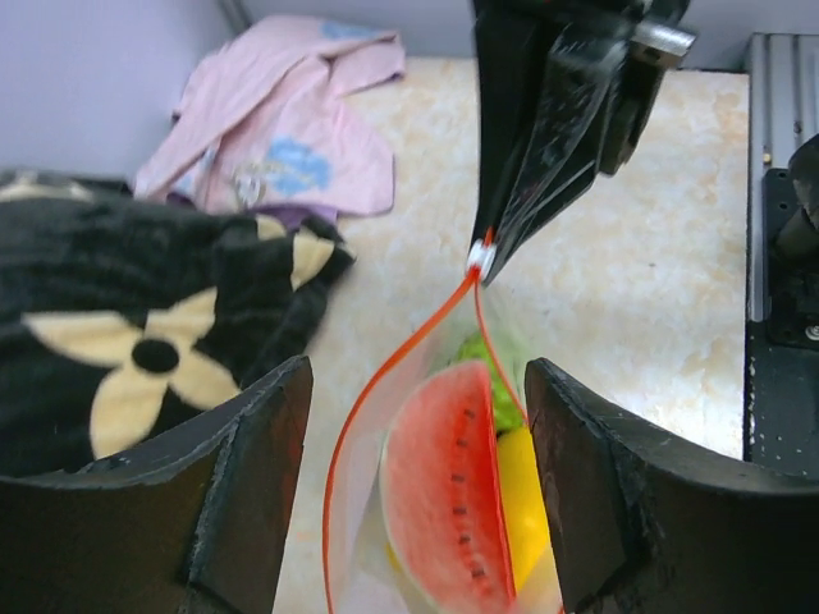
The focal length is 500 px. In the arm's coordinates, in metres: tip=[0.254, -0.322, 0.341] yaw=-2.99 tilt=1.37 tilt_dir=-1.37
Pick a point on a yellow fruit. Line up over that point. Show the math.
Yellow fruit: pixel (525, 511)
Going straight down, the gripper lands at: (501, 506)
Error right in the image ≈ 0.023 m
Error up in the image ≈ -0.017 m
Image right, in the arm's axes = (cos(yaw), sin(yaw)) = (cos(-2.99), sin(-2.99)) = (-0.989, -0.151)
Image up, in the arm's axes = (-sin(yaw), cos(yaw)) = (0.151, -0.989)
Move = error right × image right + error up × image up = 0.023 × (-0.989, -0.151) + (-0.017) × (0.151, -0.989) = (-0.025, 0.013) m
Goal = tip + move = (0.254, -0.322) + (-0.025, 0.013) = (0.229, -0.309) m
Distance to move = √((-0.025)² + 0.013²) = 0.028 m
Already lined up (within 0.02 m)? 0.028 ≥ 0.02, so no
